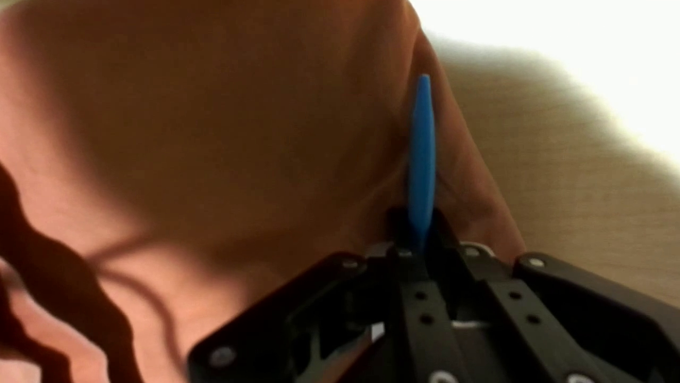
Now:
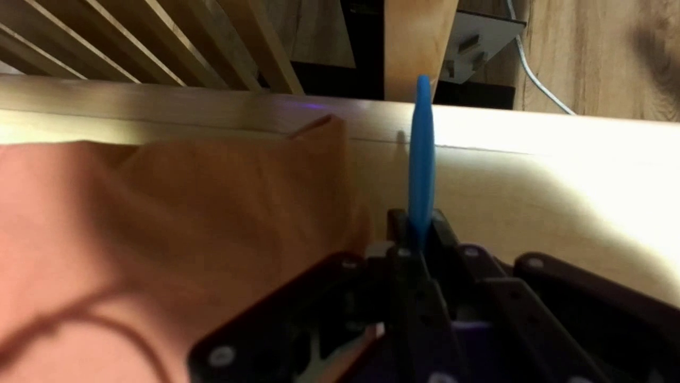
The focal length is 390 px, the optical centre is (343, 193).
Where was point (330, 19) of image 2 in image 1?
out of view
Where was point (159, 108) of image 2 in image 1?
out of view
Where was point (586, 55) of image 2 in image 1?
out of view
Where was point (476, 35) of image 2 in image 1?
out of view
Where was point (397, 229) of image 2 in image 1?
on the gripper
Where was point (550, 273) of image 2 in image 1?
on the gripper
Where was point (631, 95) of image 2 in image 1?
out of view
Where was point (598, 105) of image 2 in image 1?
out of view
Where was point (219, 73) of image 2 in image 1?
out of view
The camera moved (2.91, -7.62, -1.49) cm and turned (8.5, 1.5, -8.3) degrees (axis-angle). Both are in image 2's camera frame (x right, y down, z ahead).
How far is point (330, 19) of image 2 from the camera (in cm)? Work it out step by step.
Match in image 1: out of view, so can't triangulate
Depth by eye ~ 104.8 cm
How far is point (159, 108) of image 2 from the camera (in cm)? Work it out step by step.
Match in image 1: out of view, so can't triangulate
Depth by eye ~ 22.5 cm
